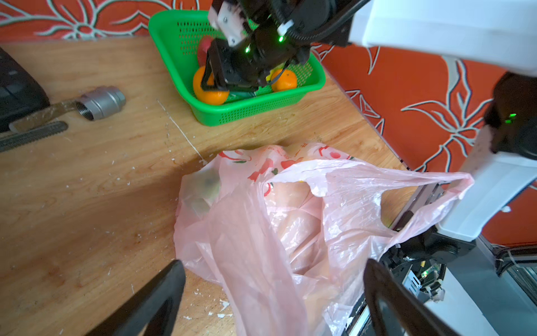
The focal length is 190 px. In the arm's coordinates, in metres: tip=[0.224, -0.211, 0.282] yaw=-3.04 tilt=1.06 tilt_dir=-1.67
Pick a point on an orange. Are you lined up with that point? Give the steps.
Orange: pixel (209, 97)
Where the gripper would land if lowered vertically: (216, 282)
Error right in the image ≈ -0.065 m
Error up in the image ≈ 0.296 m
Image right, in the arm's axes = (cos(yaw), sin(yaw)) = (cos(-3.04), sin(-3.04)) = (-0.995, -0.101)
Image up, in the arm's axes = (-sin(yaw), cos(yaw)) = (0.101, -0.995)
Move = error right × image right + error up × image up = -0.065 × (-0.995, -0.101) + 0.296 × (0.101, -0.995) = (0.095, -0.288) m
New position = tip + move = (0.224, -0.211) + (0.095, -0.288) = (0.319, -0.499) m
Distance to move = √(0.095² + (-0.288)²) = 0.303 m
Lined up (within 0.02 m)? 0.303 ≥ 0.02, so no
